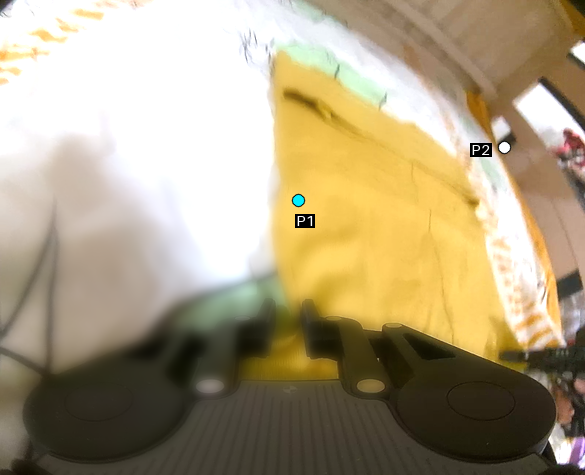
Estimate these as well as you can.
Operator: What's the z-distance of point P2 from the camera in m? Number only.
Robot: 0.921
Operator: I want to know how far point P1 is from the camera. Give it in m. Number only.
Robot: 0.213
